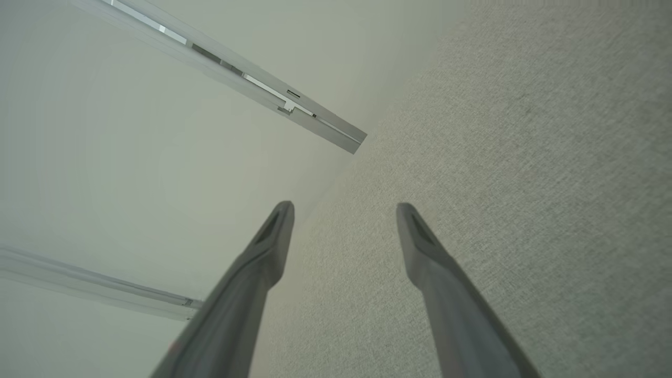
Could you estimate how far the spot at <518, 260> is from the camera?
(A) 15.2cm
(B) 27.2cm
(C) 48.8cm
A
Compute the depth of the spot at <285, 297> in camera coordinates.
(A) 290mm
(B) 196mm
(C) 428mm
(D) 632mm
C
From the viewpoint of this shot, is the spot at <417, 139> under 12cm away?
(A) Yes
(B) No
B
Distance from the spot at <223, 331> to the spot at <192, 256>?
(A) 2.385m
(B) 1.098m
B
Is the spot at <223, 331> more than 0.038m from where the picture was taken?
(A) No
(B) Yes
B
